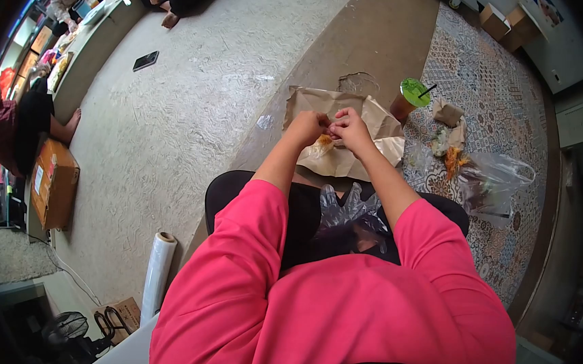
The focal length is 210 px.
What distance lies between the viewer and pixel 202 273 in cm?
21.4

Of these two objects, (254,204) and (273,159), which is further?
(273,159)

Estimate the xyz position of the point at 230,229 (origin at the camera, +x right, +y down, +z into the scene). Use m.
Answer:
(-0.086, 0.067, 0.282)

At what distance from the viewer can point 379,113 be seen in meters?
0.530

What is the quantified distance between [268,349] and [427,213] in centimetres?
30.5

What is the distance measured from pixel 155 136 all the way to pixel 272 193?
1.974ft

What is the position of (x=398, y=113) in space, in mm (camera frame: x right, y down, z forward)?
(335, -215, 570)

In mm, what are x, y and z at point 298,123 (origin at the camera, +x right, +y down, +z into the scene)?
(12, -112, 388)

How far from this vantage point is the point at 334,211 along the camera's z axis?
456 millimetres

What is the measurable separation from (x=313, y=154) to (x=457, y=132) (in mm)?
511

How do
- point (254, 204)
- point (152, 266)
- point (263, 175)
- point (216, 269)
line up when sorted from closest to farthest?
point (216, 269) → point (254, 204) → point (263, 175) → point (152, 266)

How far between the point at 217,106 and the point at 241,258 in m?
0.567

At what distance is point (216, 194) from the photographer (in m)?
0.392

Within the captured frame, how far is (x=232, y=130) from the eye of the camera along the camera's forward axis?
64.4cm

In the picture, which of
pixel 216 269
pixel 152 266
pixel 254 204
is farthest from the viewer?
pixel 152 266

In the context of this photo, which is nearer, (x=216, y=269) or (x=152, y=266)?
(x=216, y=269)

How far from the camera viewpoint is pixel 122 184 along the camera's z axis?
2.097ft

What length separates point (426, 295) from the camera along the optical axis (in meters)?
0.180

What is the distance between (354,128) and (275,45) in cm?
52.4

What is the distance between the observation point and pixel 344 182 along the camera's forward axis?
0.542 meters

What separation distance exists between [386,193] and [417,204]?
62 millimetres

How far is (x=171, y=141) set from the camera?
25.35 inches
